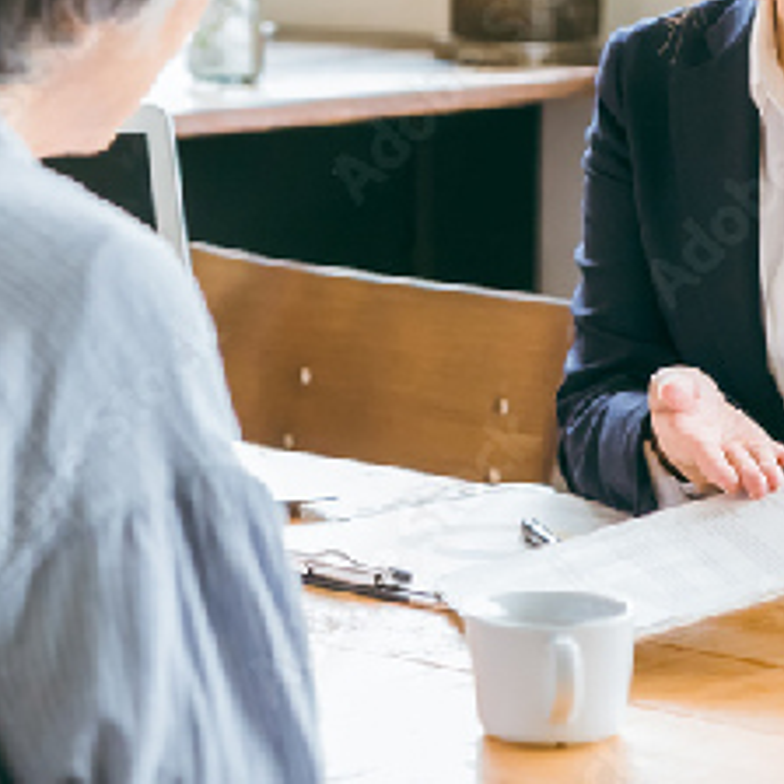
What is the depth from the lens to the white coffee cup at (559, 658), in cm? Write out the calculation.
Edges: (471, 667), (633, 667)
Physical size parallel to the image plane ~ 8.2 cm
Apparent size = 633 - 471 = 162 px
Focal length ~ 4270 px
Distance from the camera = focal length * physical size / apparent size = 4270 * 8.2 / 162 = 216.1 cm
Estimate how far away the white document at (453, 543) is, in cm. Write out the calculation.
Edges: (298, 567), (591, 502)
Physical size parallel to the image plane ~ 18.2 cm
Apparent size = sqrt((591 - 298)**2 + (567 - 502)**2) = 300 px
Distance from the camera = focal length * physical size / apparent size = 4270 * 18.2 / 300 = 259.0 cm
